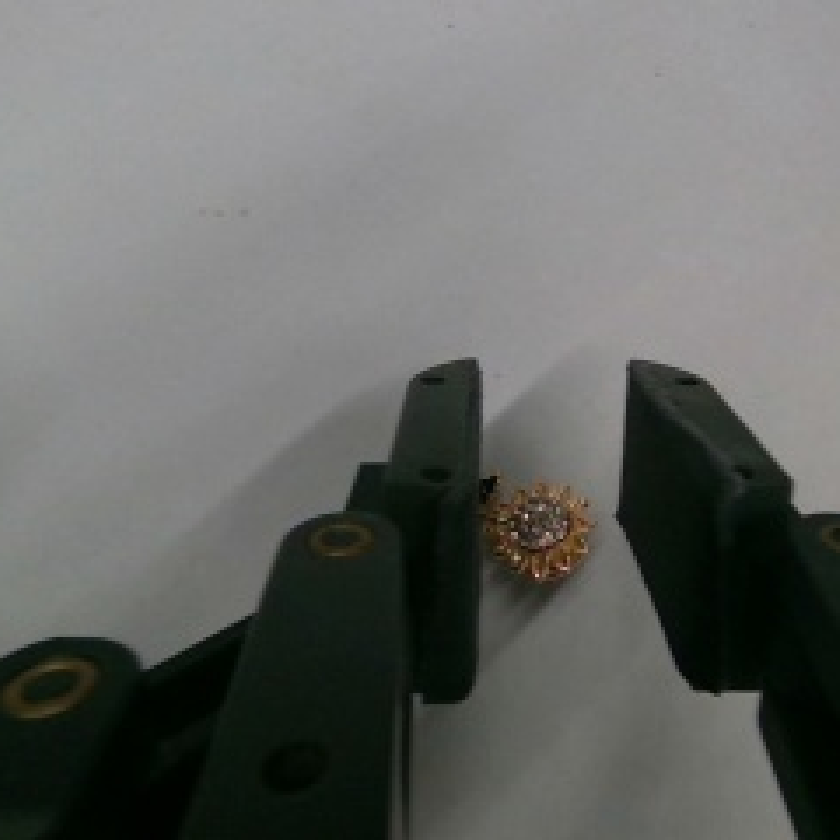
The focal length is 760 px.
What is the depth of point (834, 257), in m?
0.140
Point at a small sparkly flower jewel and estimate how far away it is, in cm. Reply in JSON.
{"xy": [540, 526], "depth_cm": 11.3}
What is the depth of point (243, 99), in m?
0.126
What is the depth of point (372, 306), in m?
0.121
